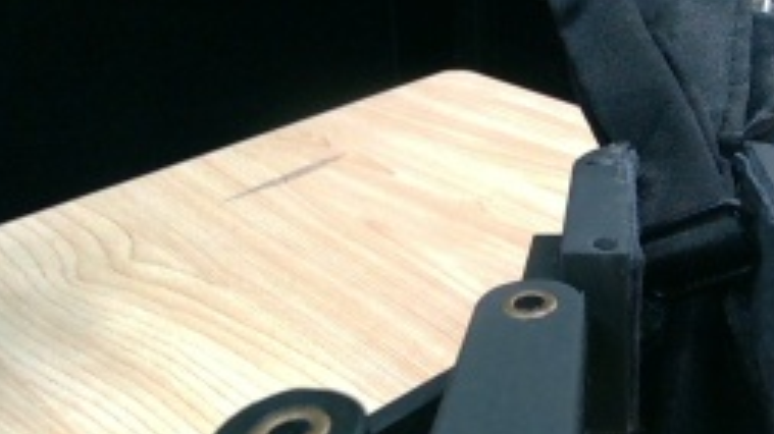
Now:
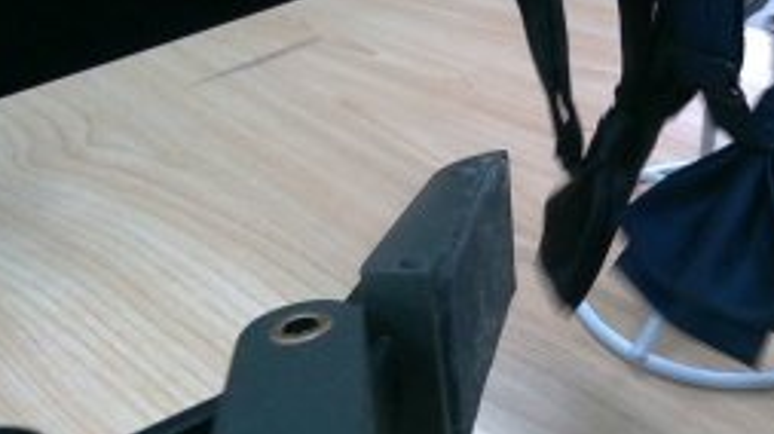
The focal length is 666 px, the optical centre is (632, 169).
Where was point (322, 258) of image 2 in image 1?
[361, 378]
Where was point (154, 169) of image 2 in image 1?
[197, 286]
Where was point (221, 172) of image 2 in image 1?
[261, 291]
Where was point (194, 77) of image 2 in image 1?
[226, 193]
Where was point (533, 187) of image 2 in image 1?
hidden
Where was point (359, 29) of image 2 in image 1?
[377, 147]
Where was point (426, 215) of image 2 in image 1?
on the gripper
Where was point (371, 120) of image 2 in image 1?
[396, 242]
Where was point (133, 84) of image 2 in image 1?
[168, 198]
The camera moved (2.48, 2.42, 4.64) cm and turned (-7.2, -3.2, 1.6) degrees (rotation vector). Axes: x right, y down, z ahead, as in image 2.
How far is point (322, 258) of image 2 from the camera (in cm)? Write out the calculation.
In image 1: (361, 378)
Lens distortion: small
With the camera's turn undone = (361, 378) rotated by (7.2, 3.2, -1.6) degrees = (415, 292)
Parallax in x = 415 − 322 = 93 px
Pixels from centre = 415 − 632 = -217 px
Depth = (focal length × move right − pixels from centre × move ahead) / parallax = (666 × 2.48 − (-217) × 4.64) / 93 = (1651.68 − (-1006.88)) / 93 = 2658.56 / 93 = 28.6 cm
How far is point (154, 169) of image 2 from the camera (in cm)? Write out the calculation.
In image 1: (197, 286)
Lens distortion: small
With the camera's turn undone = (197, 286) rotated by (7.2, 3.2, -1.6) degrees = (256, 210)
Parallax in x = 256 − 154 = 102 px
Pixels from centre = 256 − 632 = -376 px
Depth = (focal length × move right − pixels from centre × move ahead) / parallax = (666 × 2.48 − (-376) × 4.64) / 102 = (1651.68 − (-1744.64)) / 102 = 3396.32 / 102 = 33.3 cm
